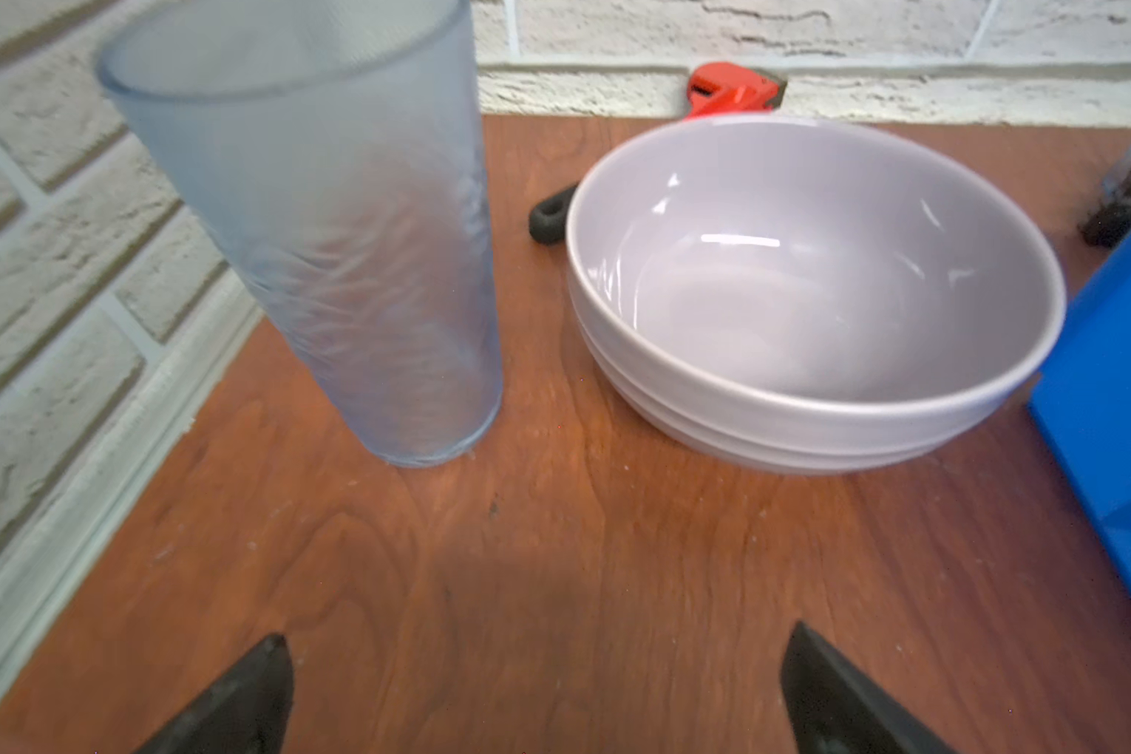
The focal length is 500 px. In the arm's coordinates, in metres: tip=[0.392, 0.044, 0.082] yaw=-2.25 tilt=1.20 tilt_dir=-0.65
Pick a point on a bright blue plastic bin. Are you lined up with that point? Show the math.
Bright blue plastic bin: pixel (1126, 429)
Going straight down, the gripper lands at: (554, 727)
Gap right in the image ≈ 0.189 m
Gap up in the image ≈ 0.067 m
Image right, in the arm's axes = (cos(yaw), sin(yaw)) = (cos(-2.25), sin(-2.25)) = (-0.628, -0.778)
Image up, in the arm's axes = (-sin(yaw), cos(yaw)) = (0.778, -0.628)
Move = gap right * image right + gap up * image up = 0.189 * (-0.628, -0.778) + 0.067 * (0.778, -0.628) = (-0.067, -0.189) m
Target = tip + move = (0.392, 0.044) + (-0.067, -0.189) = (0.325, -0.145) m
Distance to move = sqrt((-0.067)^2 + (-0.189)^2) = 0.201 m
Lined up (within 0.02 m)? 0.201 >= 0.02, so no
